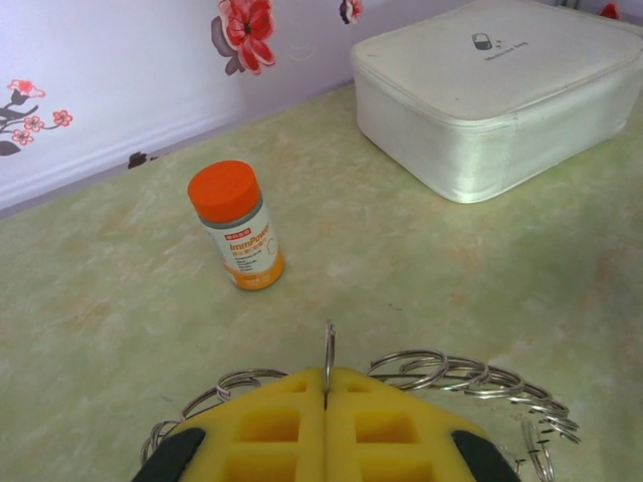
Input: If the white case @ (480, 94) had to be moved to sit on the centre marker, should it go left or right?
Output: left
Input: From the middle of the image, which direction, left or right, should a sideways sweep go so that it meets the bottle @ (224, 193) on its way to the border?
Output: left
